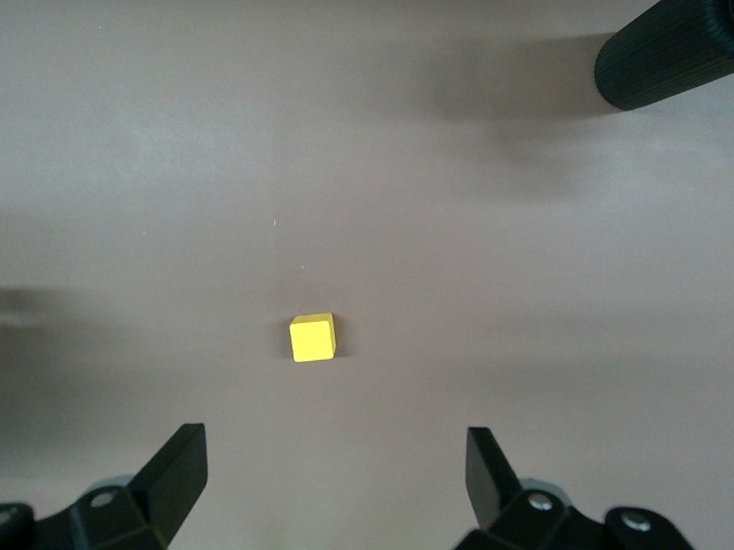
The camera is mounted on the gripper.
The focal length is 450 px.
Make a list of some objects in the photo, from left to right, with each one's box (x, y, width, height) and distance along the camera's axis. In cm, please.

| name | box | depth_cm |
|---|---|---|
| yellow cube | [290, 313, 46, 49] | 54.5 |
| dark green ribbed cup | [594, 0, 140, 110] | 38.4 |

